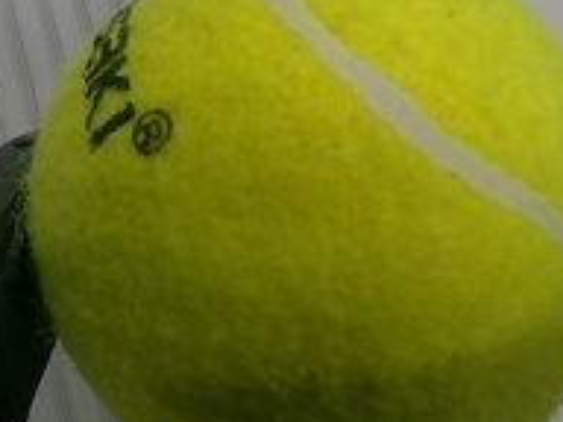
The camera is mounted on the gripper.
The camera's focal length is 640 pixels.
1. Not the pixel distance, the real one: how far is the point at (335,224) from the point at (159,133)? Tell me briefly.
Around 14 millimeters.
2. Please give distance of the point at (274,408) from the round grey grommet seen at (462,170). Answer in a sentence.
I can't find the round grey grommet in this picture.
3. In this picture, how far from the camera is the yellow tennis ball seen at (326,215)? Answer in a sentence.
It's 42 millimeters away.
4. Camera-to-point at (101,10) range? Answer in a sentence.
The point at (101,10) sits about 186 millimeters away.
